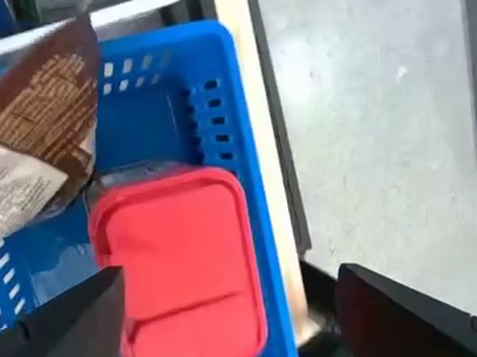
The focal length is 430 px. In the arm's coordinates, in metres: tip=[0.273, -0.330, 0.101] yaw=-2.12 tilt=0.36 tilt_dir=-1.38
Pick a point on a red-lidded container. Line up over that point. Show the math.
Red-lidded container: at (169, 219)
Spot straight below the gripper: (216, 266)
Gap right in the image ≈ -0.014 m
Gap up in the image ≈ 0.015 m
Image right, in the arm's axes = (cos(yaw), sin(yaw)) = (cos(-2.12), sin(-2.12)) = (-0.522, -0.853)
Image up, in the arm's axes = (-sin(yaw), cos(yaw)) = (0.853, -0.522)
Move = gap right × image right + gap up × image up = -0.014 × (-0.522, -0.853) + 0.015 × (0.853, -0.522) = (0.020, 0.004) m
Target = tip + move = (0.273, -0.330) + (0.020, 0.004) = (0.293, -0.326) m
Length of the move = √(0.020² + 0.004²) = 0.02040 m
Already lined up (within 0.02 m)? 0.02040 ≥ 0.02, so no
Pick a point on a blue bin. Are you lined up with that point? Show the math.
Blue bin: at (171, 107)
Spot straight below the gripper: (216, 266)
Gap right in the image ≈ 0.003 m
Gap up in the image ≈ 0.057 m
Image right, in the arm's axes = (cos(yaw), sin(yaw)) = (cos(-2.12), sin(-2.12)) = (-0.522, -0.853)
Image up, in the arm's axes = (-sin(yaw), cos(yaw)) = (0.853, -0.522)
Move = gap right × image right + gap up × image up = 0.003 × (-0.522, -0.853) + 0.057 × (0.853, -0.522) = (0.047, -0.032) m
Target = tip + move = (0.273, -0.330) + (0.047, -0.032) = (0.320, -0.362) m
Length of the move = √(0.047² + (-0.032)²) = 0.057 m
Lined up (within 0.02 m)? 0.057 ≥ 0.02, so no
